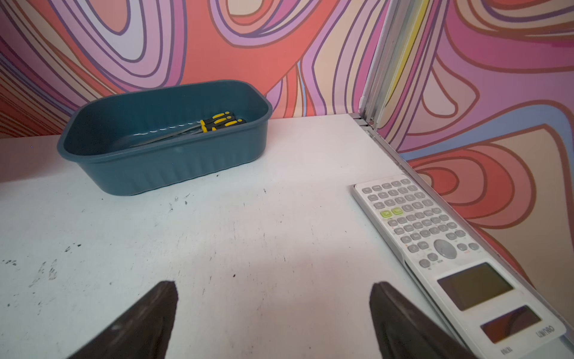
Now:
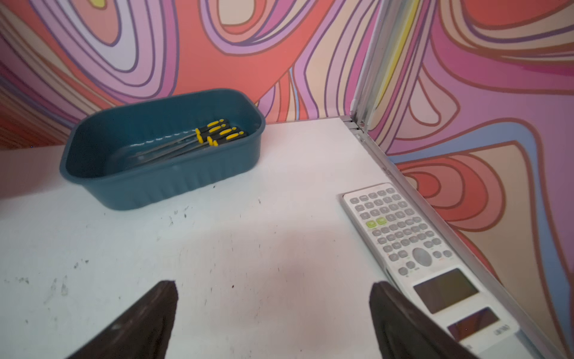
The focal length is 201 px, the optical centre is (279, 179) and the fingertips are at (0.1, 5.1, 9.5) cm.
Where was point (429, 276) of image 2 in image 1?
[454, 270]
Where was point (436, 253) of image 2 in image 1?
[460, 246]
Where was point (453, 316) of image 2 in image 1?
[486, 313]
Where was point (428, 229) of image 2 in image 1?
[449, 221]
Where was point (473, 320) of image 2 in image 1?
[506, 320]
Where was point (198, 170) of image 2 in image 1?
[202, 156]
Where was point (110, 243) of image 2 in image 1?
[105, 227]
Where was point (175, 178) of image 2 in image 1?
[177, 162]
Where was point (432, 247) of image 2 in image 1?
[455, 239]
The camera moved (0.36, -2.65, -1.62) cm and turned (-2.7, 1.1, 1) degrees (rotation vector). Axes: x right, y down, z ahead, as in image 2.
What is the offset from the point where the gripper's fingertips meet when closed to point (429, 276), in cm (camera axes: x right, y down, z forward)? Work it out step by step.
In image 1: (454, 270)
Lens distortion: small
With the camera's turn undone = (454, 270) rotated by (2.7, -1.1, -1) degrees = (445, 255)
Parallax in y = 255 - 276 = -21 px
Pixels from centre = 255 - 179 = 76 px
Depth = (focal length × move down - pixels from centre × move ahead) / parallax = (201 × (-2.65) - 76 × (-1.62)) / (-21) = (-532.65 - (-123.12)) / (-21) = -409.53 / (-21) = 19.5 cm
Right of the camera ≈ 14.7 cm
Down from the camera ≈ 8.8 cm
From the fingertips = (right, down, depth) - fingertips = (14.7, 8.8, 19.5) - (0.1, 5.1, 9.5) = (14.6, 3.7, 10.0) cm
Is that point where the fingertips would close? no
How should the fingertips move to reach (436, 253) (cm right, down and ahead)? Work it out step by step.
In image 1: (460, 246)
Lens distortion: small
With the camera's turn undone = (460, 246) rotated by (2.7, -1.1, -1) degrees = (452, 232)
Parallax in y = 232 - 253 = -21 px
Pixels from centre = 232 - 179 = 53 px
Depth = (focal length × move down - pixels from centre × move ahead) / parallax = (201 × (-2.65) - 53 × (-1.62)) / (-21) = (-532.65 - (-85.86)) / (-21) = -446.79 / (-21) = 21.3 cm
Right of the camera ≈ 16.7 cm
Down from the camera ≈ 7.4 cm
From the fingertips = (right, down, depth) - fingertips = (16.7, 7.4, 21.3) - (0.1, 5.1, 9.5) = (16.6, 2.3, 11.8) cm
Is that point where the fingertips would close? no
